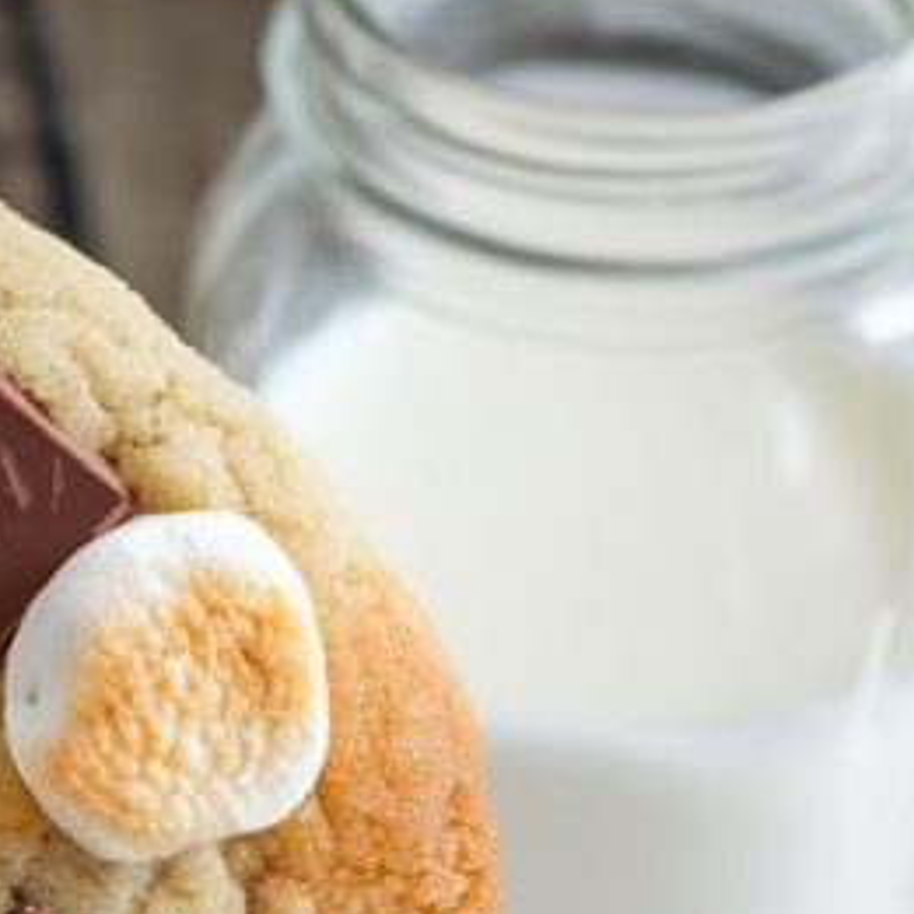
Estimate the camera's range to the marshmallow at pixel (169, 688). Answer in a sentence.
Seen from the camera, the marshmallow at pixel (169, 688) lies at a depth of 423 millimeters.
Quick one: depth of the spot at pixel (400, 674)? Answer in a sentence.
The camera's distance to the spot at pixel (400, 674) comes out to 439 millimeters.
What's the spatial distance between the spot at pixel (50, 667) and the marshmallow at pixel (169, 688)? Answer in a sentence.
Going straight from the spot at pixel (50, 667) to the marshmallow at pixel (169, 688) covers 10 millimeters.
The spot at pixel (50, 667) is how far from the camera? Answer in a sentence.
The distance between the lens and the spot at pixel (50, 667) is 428 millimeters.
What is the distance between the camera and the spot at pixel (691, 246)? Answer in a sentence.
The distance between the lens and the spot at pixel (691, 246) is 514 millimeters.
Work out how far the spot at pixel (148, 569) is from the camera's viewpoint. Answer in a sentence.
The picture puts the spot at pixel (148, 569) at a depth of 426 millimeters.
